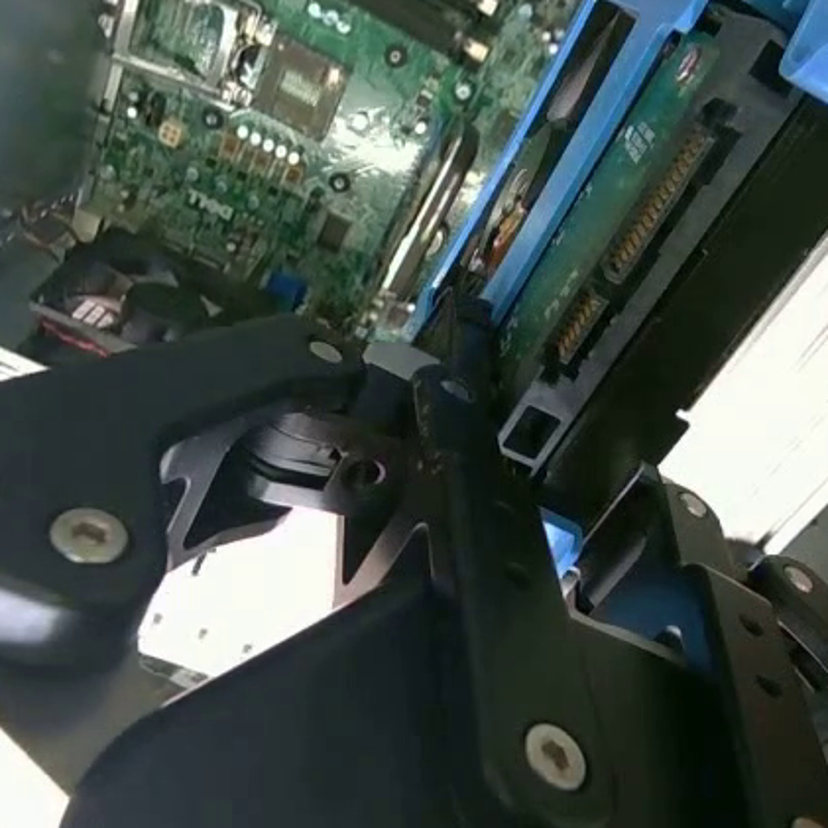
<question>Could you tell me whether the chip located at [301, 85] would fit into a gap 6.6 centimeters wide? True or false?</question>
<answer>true</answer>
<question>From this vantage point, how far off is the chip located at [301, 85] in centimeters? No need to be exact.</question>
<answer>41 centimeters</answer>
